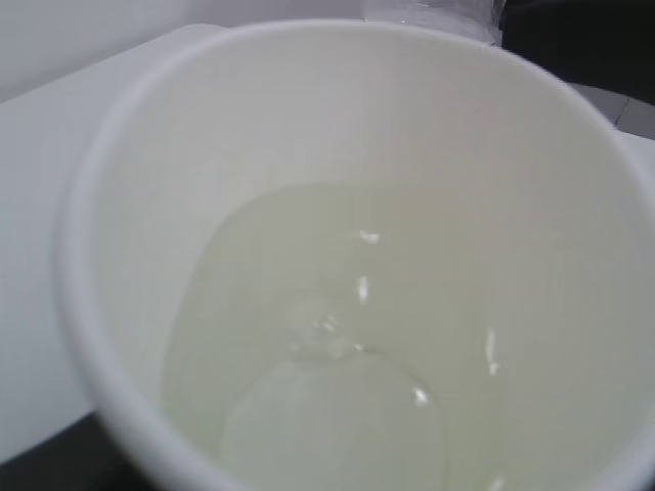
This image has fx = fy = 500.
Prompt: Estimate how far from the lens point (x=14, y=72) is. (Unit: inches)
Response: roughly 15.0 in

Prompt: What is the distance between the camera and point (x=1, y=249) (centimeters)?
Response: roughly 26.9 cm

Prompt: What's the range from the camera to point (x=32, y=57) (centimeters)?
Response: roughly 38.8 cm

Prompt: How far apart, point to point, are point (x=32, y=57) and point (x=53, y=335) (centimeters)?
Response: roughly 25.8 cm

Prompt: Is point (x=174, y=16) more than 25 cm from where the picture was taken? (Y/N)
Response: Y

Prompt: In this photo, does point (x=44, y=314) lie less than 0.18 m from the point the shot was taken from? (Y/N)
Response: N

